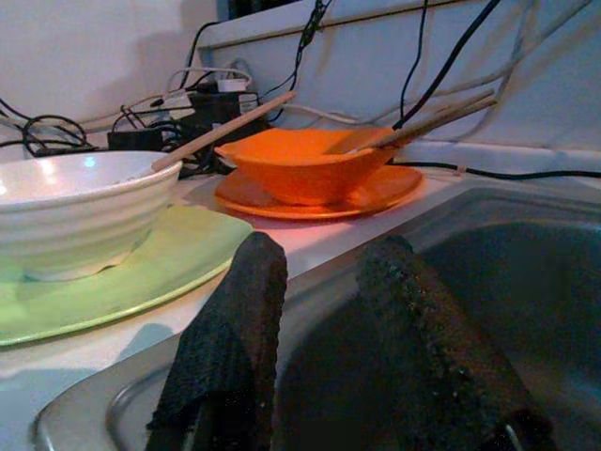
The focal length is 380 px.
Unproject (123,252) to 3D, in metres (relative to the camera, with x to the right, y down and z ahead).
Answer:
(-0.114, 0.020, 0.243)

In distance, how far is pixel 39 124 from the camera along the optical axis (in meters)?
0.628

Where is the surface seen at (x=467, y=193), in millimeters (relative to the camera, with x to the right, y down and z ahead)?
(168, -29, 378)

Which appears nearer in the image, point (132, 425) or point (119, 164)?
point (132, 425)

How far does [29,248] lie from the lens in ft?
0.654

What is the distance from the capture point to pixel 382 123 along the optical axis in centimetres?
50.1

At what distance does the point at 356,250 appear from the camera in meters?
0.275

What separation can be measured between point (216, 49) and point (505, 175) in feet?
2.000

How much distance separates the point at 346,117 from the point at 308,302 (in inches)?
15.48

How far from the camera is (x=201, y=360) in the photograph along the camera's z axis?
6.2cm

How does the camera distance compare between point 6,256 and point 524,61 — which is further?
point 524,61

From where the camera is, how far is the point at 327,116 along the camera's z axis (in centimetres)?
56.6

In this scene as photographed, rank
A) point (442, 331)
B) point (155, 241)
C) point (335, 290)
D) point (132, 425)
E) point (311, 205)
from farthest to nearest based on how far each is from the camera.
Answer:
point (311, 205)
point (155, 241)
point (335, 290)
point (132, 425)
point (442, 331)

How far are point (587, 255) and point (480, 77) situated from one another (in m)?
0.213

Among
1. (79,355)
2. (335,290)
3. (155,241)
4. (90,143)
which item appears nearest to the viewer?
(79,355)

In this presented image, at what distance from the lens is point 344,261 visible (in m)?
0.258

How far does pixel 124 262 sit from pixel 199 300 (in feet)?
0.230

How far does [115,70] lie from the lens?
69.6 cm

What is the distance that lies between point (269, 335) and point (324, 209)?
27.4cm

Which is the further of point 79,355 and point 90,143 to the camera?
point 90,143

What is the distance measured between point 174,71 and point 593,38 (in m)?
0.683

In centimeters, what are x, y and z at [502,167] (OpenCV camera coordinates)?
(22.5, -6.0, 41.7)

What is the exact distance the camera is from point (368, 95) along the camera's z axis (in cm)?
51.2
